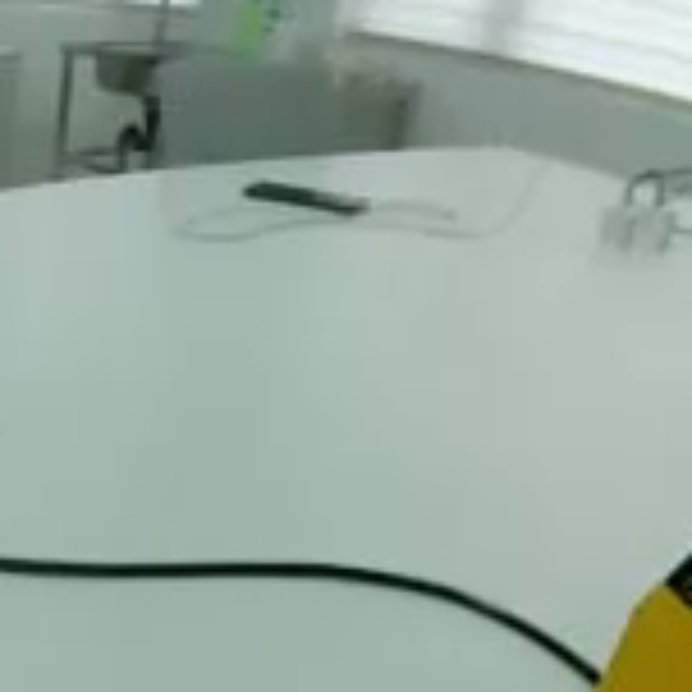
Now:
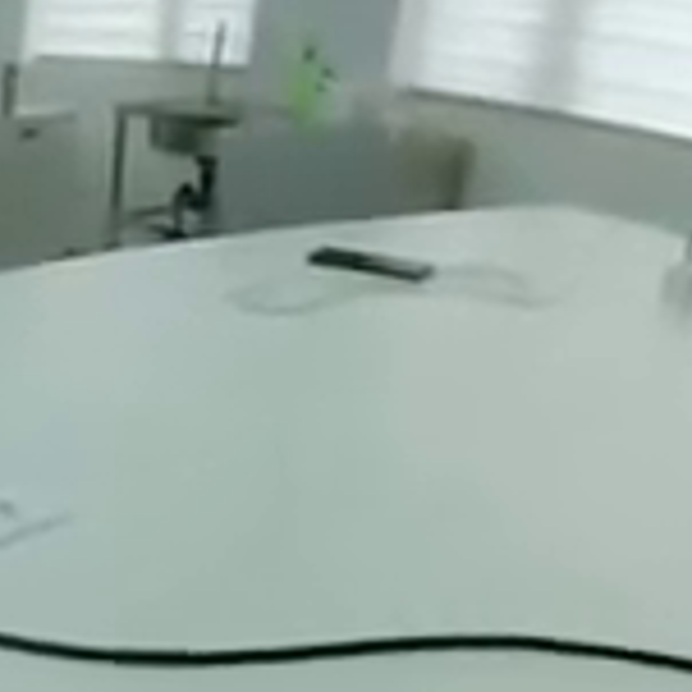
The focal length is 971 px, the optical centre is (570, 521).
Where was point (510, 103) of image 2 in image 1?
[456, 47]
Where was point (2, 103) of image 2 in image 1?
out of view
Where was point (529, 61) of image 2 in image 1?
[476, 7]
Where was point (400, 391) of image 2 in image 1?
[333, 319]
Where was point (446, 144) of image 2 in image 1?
[390, 87]
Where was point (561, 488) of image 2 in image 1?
[490, 414]
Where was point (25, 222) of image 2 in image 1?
out of view
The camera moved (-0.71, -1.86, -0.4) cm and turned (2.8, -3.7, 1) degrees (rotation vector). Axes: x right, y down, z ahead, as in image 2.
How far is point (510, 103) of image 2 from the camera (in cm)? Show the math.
In image 1: (456, 47)
Lens distortion: too large to triangulate
Depth ~ 265.1 cm
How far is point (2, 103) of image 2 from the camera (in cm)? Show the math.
In image 1: out of view, so can't triangulate
Depth ~ 289.9 cm
